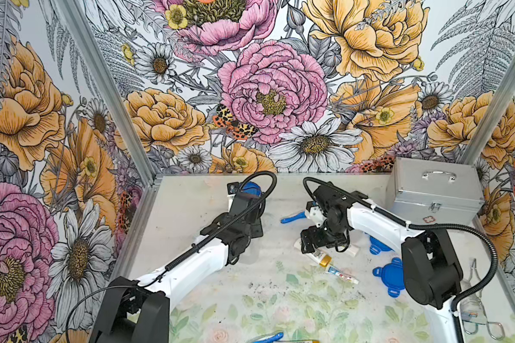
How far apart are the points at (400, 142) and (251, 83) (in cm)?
55.9
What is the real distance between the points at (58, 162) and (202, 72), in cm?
45.4
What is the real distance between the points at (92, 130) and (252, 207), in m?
0.572
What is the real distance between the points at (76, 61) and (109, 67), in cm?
9.8
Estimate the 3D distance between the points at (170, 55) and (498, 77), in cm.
96.7
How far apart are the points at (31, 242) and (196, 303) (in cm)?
41.2
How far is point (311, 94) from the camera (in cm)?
101.8
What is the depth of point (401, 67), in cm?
95.8
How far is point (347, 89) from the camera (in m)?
1.013
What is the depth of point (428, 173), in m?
1.007
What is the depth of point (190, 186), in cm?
121.6
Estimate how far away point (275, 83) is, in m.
0.993
